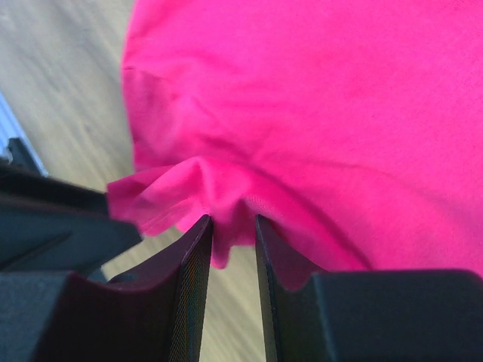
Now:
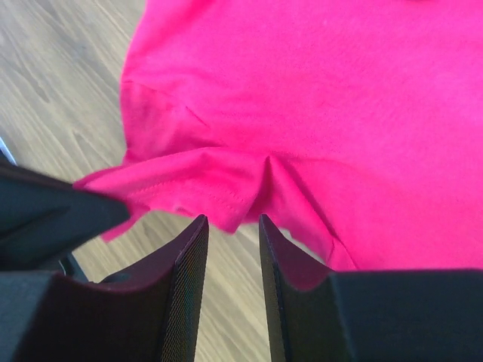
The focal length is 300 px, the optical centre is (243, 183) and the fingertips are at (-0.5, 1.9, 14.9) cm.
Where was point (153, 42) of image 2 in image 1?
[154, 20]
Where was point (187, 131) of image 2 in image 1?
[195, 126]
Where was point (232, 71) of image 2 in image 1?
[244, 51]
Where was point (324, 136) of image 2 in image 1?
[357, 134]
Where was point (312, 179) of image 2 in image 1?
[341, 189]
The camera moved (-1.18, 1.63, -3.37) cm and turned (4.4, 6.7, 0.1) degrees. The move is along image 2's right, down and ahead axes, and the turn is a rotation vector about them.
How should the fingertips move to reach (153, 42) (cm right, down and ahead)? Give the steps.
In image 1: (154, 20)
Lens distortion: small
Without the rotation = (154, 20) rotated by (-4.4, -6.7, -0.1) degrees = (118, 43)
Parallax in x = 118 - 153 = -35 px
Pixels from centre = 118 - 243 = -125 px
Depth = (focal length × move right - pixels from centre × move ahead) / parallax = (300 × (-1.18) - (-125) × (-3.37)) / (-35) = (-354 - 421.25) / (-35) = -775.25 / (-35) = 22.1 cm
Right of the camera = (x - centre x) × depth / focal length = (153 - 243) × 22.1 / 300 = -6.6 cm
Down from the camera = (y - centre y) × depth / focal length = (42 - 183) × 22.1 / 300 = -10.4 cm
Offset = (right, down, depth) - fingertips = (-6.6, -10.4, 22.1) - (-0.5, 1.9, 14.9) = (-6.1, -12.3, 7.2) cm
Would the fingertips close on that exact spot? no
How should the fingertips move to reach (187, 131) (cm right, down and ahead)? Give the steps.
In image 1: (195, 126)
Lens distortion: small
Without the rotation = (195, 126) rotated by (-4.4, -6.7, -0.1) degrees = (159, 149)
Parallax in x = 159 - 187 = -28 px
Pixels from centre = 159 - 243 = -84 px
Depth = (focal length × move right - pixels from centre × move ahead) / parallax = (300 × (-1.18) - (-84) × (-3.37)) / (-28) = (-354 - 283.08) / (-28) = -637.08 / (-28) = 22.8 cm
Right of the camera = (x - centre x) × depth / focal length = (187 - 243) × 22.8 / 300 = -4.3 cm
Down from the camera = (y - centre y) × depth / focal length = (131 - 183) × 22.8 / 300 = -4.0 cm
Offset = (right, down, depth) - fingertips = (-4.3, -4.0, 22.8) - (-0.5, 1.9, 14.9) = (-3.8, -5.9, 7.9) cm
Would the fingertips close on that exact spot? no
